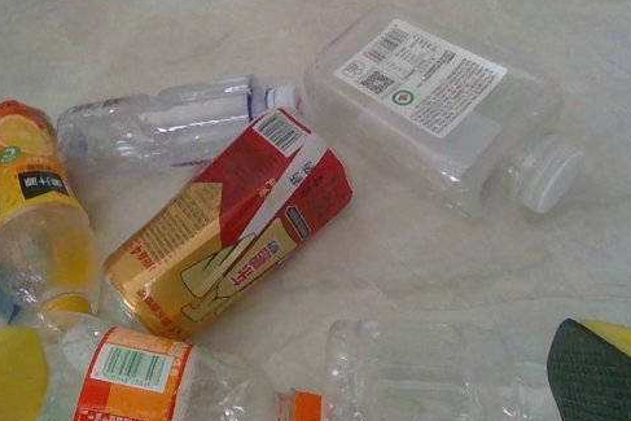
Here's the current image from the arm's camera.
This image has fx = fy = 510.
Looking at this wrist camera image, in which direction, left or right, would the orange juice bottle @ (30, 222) have to be shifted to sit in line with the gripper? -> Right.
To place the orange juice bottle @ (30, 222) at the red-and-gold bottle @ (229, 241), which direction across the image would it travel, left or right? -> Right.
